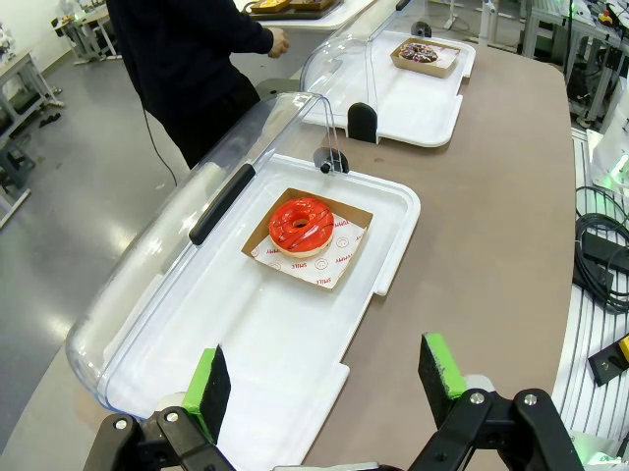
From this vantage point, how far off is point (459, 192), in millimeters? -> 533 mm
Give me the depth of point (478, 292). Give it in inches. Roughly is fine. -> 17 in
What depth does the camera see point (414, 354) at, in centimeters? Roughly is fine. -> 40 cm
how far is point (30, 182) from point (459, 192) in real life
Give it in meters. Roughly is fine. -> 3.36 m
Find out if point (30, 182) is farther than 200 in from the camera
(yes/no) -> no
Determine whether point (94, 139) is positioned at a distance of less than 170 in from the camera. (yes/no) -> yes
